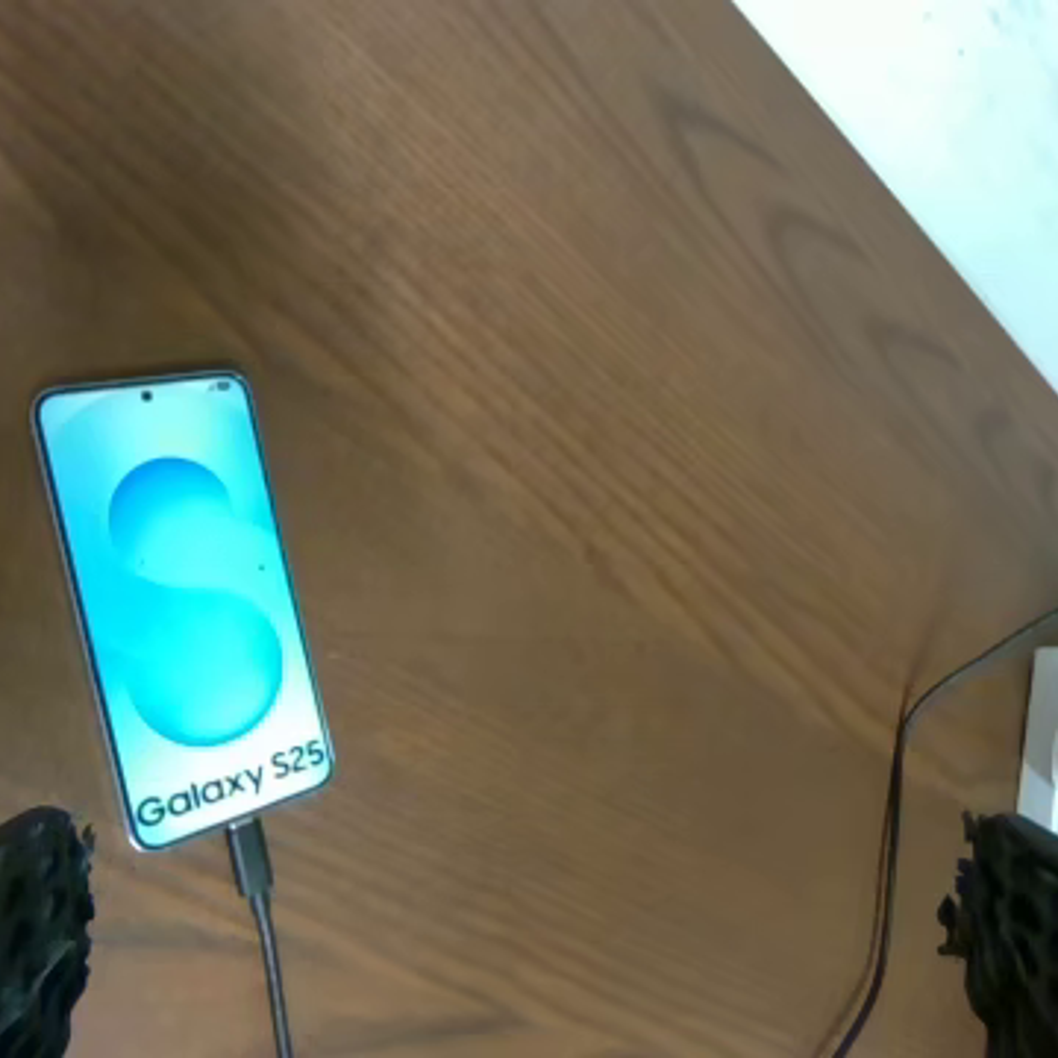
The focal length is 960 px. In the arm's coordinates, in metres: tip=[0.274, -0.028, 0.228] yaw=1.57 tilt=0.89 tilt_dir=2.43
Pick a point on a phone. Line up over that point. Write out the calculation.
Phone: pixel (213, 721)
Spot straight below the gripper: (7, 751)
Gap right in the picture: about 0.058 m
Gap up in the picture: about 0.009 m
Picture right, in the arm's axes = (cos(yaw), sin(yaw)) = (cos(1.57), sin(1.57)) = (0.001, 1.000)
Picture up, in the arm's axes = (-sin(yaw), cos(yaw)) = (-1.000, 0.001)
Move = gap right * picture right + gap up * picture up = 0.058 * (0.001, 1.000) + 0.009 * (-1.000, 0.001) = (-0.009, 0.058) m
New position = tip + move = (0.274, -0.028) + (-0.009, 0.058) = (0.265, 0.030) m
Length of the move = sqrt((-0.009)^2 + 0.058^2) = 0.059 m
Already lined up (within 0.02 m)? 0.059 >= 0.02, so no
